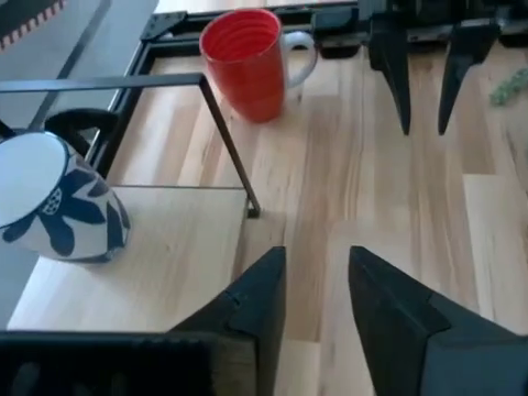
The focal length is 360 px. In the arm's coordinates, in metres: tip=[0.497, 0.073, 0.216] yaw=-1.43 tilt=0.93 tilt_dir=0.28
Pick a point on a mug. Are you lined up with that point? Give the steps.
Mug: pixel (34, 198)
Spot straight below the gripper: (352, 365)
Error right in the image ≈ -0.195 m
Error up in the image ≈ 0.086 m
Image right, in the arm's axes = (cos(yaw), sin(yaw)) = (cos(-1.43), sin(-1.43)) = (0.140, -0.990)
Image up, in the arm's axes = (-sin(yaw), cos(yaw)) = (0.990, 0.140)
Move = error right × image right + error up × image up = -0.195 × (0.140, -0.990) + 0.086 × (0.990, 0.140) = (0.058, 0.205) m
New position = tip + move = (0.497, 0.073) + (0.058, 0.205) = (0.555, 0.278) m
Length of the move = √(0.058² + 0.205²) = 0.213 m
Lined up (within 0.02 m)? 0.213 ≥ 0.02, so no
